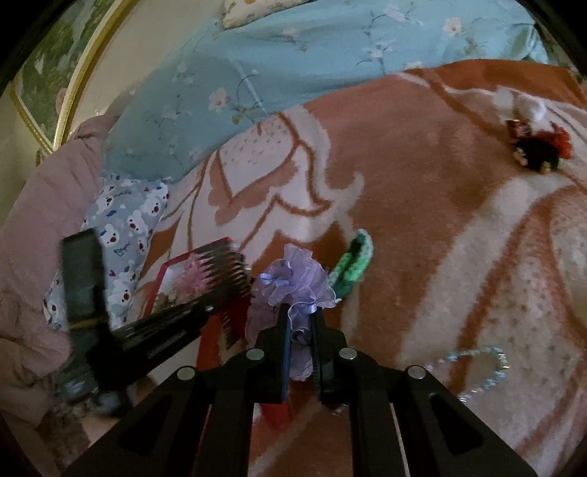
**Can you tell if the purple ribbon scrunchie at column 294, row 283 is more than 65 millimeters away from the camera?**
Yes.

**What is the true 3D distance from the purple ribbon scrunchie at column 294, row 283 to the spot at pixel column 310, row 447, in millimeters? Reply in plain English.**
Around 153 millimeters, point to point.

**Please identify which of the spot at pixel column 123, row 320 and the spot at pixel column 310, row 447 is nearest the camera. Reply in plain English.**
The spot at pixel column 310, row 447, I think.

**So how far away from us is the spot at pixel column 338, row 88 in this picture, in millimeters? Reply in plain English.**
Around 378 millimeters.

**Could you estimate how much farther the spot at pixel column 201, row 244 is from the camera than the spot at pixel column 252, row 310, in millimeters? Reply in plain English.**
297 millimeters more distance.

